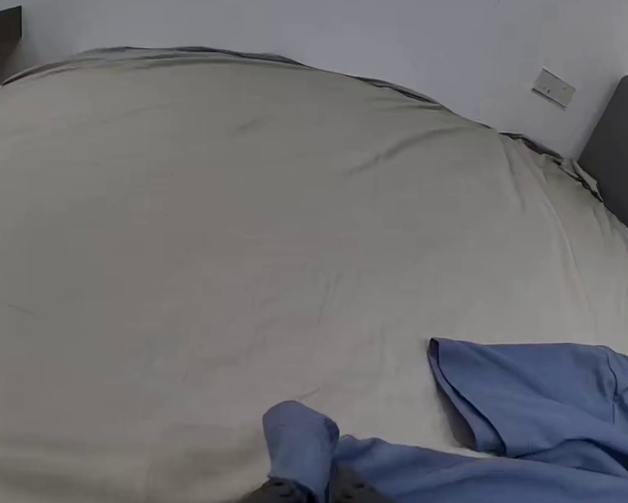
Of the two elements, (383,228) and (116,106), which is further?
(116,106)

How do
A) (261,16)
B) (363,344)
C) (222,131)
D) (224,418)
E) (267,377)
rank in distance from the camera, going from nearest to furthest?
1. (224,418)
2. (267,377)
3. (363,344)
4. (222,131)
5. (261,16)

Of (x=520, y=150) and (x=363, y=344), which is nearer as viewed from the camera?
(x=363, y=344)

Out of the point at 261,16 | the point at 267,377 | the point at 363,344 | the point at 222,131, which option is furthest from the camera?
the point at 261,16

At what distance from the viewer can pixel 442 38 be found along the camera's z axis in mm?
984

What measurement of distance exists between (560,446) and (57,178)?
1.819ft

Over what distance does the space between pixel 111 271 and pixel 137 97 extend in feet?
1.606

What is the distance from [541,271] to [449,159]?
31.9 centimetres

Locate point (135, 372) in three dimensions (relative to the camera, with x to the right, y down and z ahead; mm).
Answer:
(-112, 70, 186)

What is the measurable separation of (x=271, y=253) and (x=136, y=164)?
221 mm

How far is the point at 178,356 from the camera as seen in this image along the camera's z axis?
0.663 ft

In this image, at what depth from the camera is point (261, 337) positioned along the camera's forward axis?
229 millimetres

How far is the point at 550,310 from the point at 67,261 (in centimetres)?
49.3

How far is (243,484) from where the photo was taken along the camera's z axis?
14.9cm

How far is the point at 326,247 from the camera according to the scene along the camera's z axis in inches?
12.71

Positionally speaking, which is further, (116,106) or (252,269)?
(116,106)

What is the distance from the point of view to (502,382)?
0.737ft

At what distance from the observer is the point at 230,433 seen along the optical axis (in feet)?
0.562

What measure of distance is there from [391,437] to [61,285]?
0.265 m

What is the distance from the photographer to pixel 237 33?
1.004 m

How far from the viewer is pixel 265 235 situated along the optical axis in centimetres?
31.7

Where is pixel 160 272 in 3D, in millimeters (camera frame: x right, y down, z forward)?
(-120, 13, 255)

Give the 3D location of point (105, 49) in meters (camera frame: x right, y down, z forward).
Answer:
(-0.717, -0.749, 0.964)
